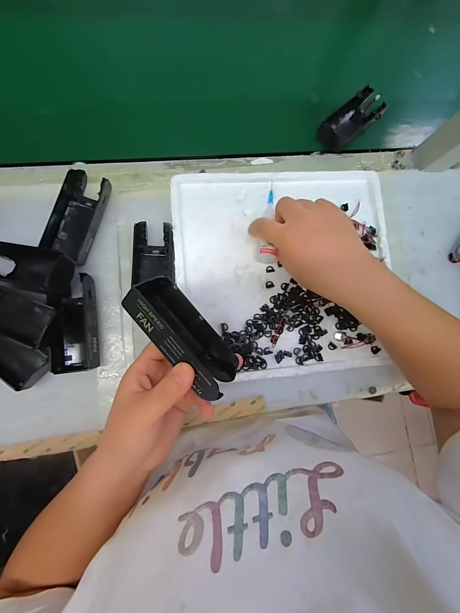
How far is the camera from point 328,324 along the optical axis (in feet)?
1.091

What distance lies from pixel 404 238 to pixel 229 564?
0.417m

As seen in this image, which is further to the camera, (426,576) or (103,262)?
(103,262)

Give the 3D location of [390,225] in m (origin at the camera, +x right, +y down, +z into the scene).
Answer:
(0.231, -0.117, 0.377)

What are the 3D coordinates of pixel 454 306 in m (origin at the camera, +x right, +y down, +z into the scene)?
(0.316, 0.000, 0.371)

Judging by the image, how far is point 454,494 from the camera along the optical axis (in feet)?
0.713

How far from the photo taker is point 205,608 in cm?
15.8

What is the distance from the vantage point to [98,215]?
0.313 m

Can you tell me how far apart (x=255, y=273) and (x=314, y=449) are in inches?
7.73

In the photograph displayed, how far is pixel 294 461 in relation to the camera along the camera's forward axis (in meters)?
0.216

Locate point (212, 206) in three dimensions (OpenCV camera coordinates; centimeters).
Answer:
(-2.1, -12.4, 32.4)

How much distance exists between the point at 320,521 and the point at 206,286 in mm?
238

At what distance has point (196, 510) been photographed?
0.195 metres

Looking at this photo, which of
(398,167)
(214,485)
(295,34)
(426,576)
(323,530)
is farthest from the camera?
(295,34)

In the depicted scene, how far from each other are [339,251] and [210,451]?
225mm

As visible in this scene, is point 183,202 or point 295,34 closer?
point 183,202

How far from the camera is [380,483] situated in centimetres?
19.6

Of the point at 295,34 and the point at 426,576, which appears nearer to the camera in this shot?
the point at 426,576

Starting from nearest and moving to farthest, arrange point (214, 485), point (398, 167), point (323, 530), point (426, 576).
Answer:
point (426, 576) → point (323, 530) → point (214, 485) → point (398, 167)

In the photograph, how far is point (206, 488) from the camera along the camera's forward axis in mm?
209

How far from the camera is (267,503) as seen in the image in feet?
0.656

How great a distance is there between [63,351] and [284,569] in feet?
0.947

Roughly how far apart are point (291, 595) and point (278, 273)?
275 millimetres
